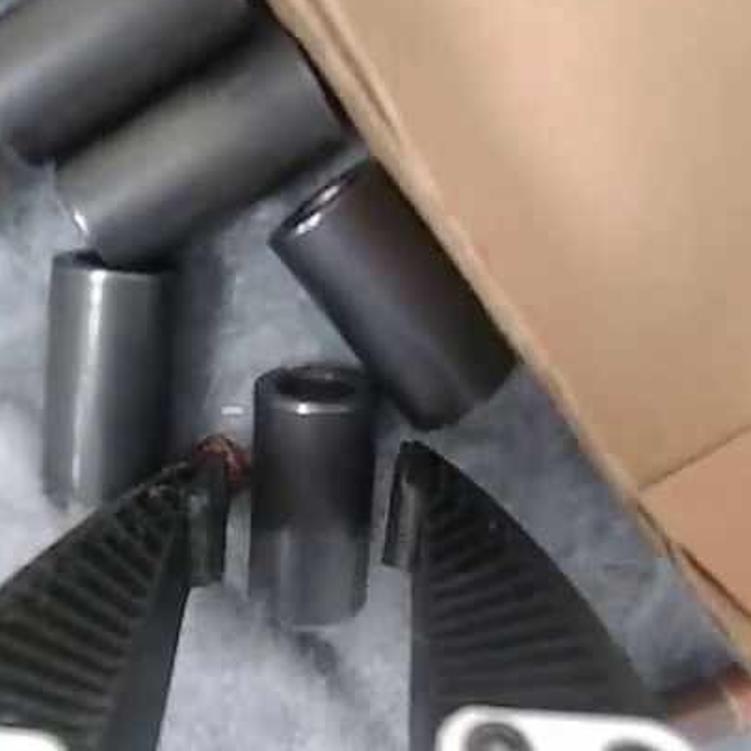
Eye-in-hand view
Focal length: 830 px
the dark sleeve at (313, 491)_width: 1.7 cm
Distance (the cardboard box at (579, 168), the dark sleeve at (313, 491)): 6.0 cm
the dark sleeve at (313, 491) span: 3.7 cm
